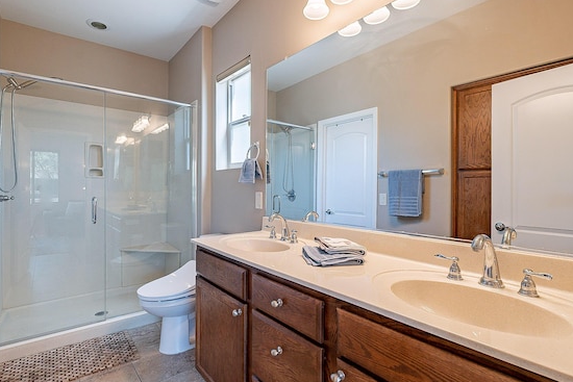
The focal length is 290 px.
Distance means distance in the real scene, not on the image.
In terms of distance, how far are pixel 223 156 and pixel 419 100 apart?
5.69ft

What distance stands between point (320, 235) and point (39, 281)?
267 cm

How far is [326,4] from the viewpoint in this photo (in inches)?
63.4

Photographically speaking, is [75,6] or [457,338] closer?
[457,338]

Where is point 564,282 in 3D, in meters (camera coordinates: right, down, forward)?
(0.82, 0.27, 0.90)

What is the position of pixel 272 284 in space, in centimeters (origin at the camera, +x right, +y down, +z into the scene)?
(-6, 36, 112)

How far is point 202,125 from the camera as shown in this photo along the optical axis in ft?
8.55

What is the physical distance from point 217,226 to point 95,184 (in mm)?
1341

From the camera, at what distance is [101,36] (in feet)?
9.15

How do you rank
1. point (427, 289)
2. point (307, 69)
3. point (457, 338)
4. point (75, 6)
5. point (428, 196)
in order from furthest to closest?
point (75, 6) > point (307, 69) > point (428, 196) > point (427, 289) > point (457, 338)

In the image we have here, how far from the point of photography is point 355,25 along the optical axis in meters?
1.48

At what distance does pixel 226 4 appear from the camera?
231cm

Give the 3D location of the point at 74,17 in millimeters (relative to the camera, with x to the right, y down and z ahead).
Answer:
(-1828, -1499, 2446)

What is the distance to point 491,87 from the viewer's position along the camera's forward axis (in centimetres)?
106

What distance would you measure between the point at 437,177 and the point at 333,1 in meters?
0.99

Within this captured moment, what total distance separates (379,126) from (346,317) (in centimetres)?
91

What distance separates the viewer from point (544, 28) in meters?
0.95

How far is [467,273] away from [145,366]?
1916mm

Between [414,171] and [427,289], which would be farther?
[414,171]

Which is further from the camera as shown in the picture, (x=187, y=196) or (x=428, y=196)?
(x=187, y=196)

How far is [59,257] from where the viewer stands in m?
2.69

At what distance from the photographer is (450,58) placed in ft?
3.83

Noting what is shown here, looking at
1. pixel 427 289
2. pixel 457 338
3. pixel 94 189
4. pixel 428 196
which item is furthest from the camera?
pixel 94 189
